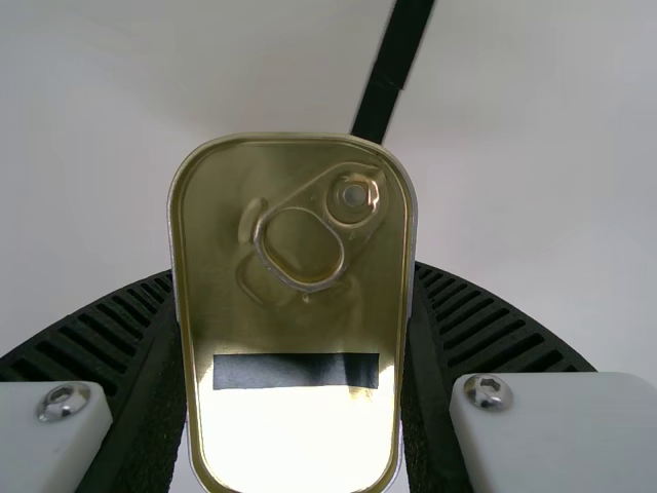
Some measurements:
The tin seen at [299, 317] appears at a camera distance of nine centimetres.
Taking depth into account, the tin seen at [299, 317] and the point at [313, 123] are fifteen centimetres apart.
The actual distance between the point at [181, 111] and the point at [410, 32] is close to thirteen centimetres.
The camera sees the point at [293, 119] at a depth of twenty-one centimetres.
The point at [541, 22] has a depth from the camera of twenty-one centimetres.
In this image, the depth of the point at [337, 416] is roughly ten centimetres.
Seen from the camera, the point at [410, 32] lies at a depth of twenty-one centimetres.
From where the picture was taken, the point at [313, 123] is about twenty-one centimetres away.
